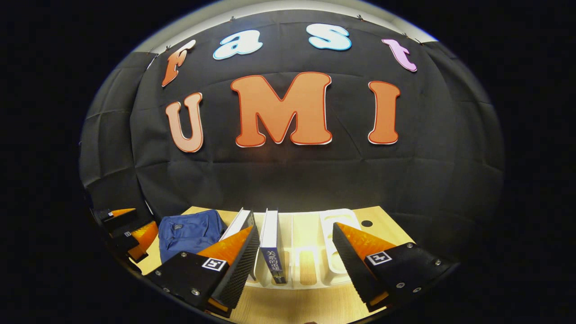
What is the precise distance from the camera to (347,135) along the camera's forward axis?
1.692 ft

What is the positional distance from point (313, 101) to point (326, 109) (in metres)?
0.055

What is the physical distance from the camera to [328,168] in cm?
57.9

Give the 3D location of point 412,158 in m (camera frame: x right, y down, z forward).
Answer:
(0.613, -0.043, 0.517)

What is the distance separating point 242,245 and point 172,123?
77.0 centimetres

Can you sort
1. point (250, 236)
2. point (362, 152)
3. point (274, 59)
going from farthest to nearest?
point (362, 152), point (274, 59), point (250, 236)

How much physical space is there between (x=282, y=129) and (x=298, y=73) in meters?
0.254

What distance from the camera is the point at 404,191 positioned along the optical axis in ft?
1.878

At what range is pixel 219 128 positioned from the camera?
52.6 centimetres

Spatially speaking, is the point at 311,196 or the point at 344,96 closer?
the point at 344,96

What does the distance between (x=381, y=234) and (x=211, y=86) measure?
0.989 metres

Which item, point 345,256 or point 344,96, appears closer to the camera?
point 345,256

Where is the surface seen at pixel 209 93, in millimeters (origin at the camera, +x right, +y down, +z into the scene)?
(-330, -339, 464)

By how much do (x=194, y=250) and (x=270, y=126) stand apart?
566 millimetres

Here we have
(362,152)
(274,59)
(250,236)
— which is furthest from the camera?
(362,152)

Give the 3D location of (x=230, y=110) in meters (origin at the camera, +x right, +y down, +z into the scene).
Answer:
(-0.223, -0.244, 0.490)

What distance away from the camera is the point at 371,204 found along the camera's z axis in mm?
624

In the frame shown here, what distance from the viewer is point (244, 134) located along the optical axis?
0.525 m

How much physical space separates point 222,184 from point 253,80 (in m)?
0.534

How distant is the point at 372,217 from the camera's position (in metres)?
0.571

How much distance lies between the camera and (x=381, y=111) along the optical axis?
1.515ft

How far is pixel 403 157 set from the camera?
1.728 feet

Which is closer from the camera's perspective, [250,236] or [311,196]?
[250,236]
